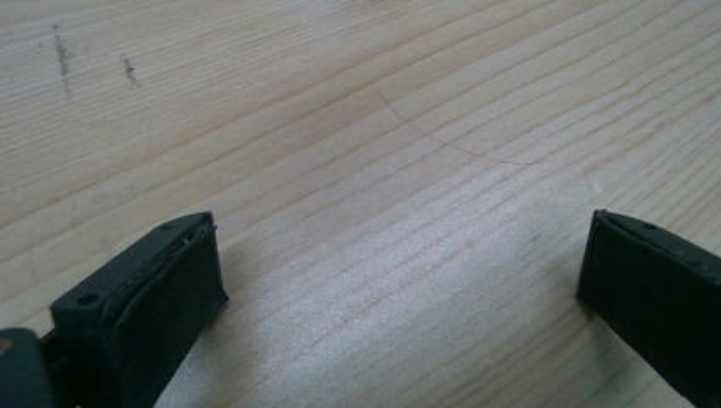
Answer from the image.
[request] Checking: how far is the spot at (x=301, y=143) from the spot at (x=136, y=262)?
a. 36 mm
b. 129 mm
c. 68 mm
[reply] c
[request] the depth at the spot at (x=344, y=113)?
a. 776 mm
b. 232 mm
c. 127 mm
d. 424 mm
[reply] c
[request] What depth does the camera see the spot at (x=301, y=143) at?
a. 121 mm
b. 221 mm
[reply] a
[request] How far is the spot at (x=136, y=262) from where the picture was taken?
a. 29 mm
b. 13 mm
c. 63 mm
[reply] c
[request] How far away does the spot at (x=624, y=196) sit from the point where this was shot?
a. 61 mm
b. 113 mm
[reply] b
[request] From where this photo was taken, how far away is the spot at (x=221, y=130)?
a. 41 mm
b. 123 mm
c. 71 mm
d. 23 mm
[reply] b
[request] please estimate depth for the spot at (x=560, y=274)
a. 219 mm
b. 103 mm
[reply] b
